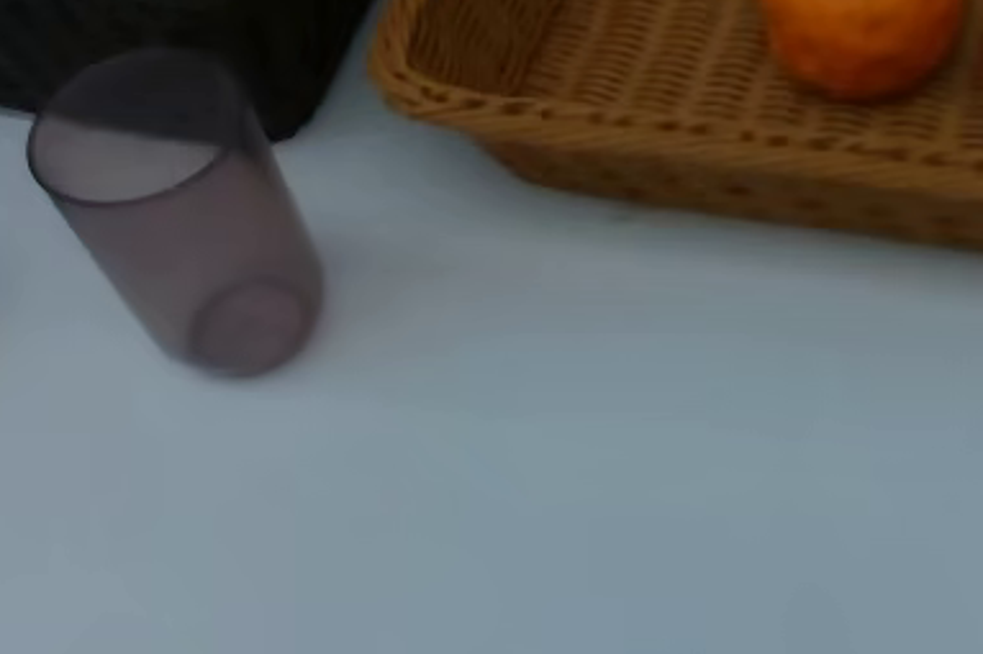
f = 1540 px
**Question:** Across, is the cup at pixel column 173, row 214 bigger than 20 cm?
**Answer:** no

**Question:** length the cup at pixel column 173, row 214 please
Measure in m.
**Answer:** Approximately 0.114 m.

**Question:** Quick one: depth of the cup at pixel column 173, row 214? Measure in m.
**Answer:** The depth is 0.473 m.

